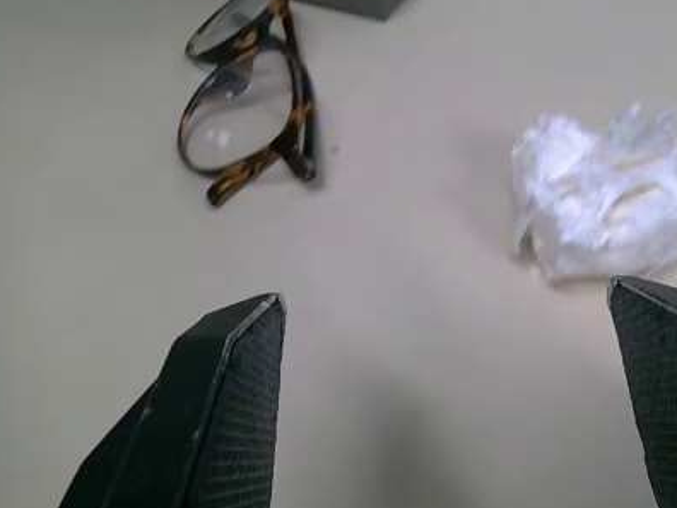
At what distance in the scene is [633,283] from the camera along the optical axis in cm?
9.3

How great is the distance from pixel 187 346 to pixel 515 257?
139 mm

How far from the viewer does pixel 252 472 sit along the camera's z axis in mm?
78

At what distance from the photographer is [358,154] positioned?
0.758 feet

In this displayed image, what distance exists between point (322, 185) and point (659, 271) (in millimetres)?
106

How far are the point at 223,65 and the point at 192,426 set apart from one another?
0.223m

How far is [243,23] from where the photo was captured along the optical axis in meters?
0.279

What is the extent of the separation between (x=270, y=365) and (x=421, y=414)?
0.066 m

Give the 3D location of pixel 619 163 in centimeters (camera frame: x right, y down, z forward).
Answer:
(7.5, -2.4, 17.6)

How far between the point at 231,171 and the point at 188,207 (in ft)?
0.062

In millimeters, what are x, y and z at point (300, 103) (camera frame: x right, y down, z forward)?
(-13, -53, 242)

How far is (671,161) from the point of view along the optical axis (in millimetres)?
173

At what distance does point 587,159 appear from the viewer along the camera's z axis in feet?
0.595

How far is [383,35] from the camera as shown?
0.294m

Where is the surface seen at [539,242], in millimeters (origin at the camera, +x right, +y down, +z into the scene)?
(56, -4, 186)

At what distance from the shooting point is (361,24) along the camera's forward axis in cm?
30.1

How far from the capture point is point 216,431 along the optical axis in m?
0.068
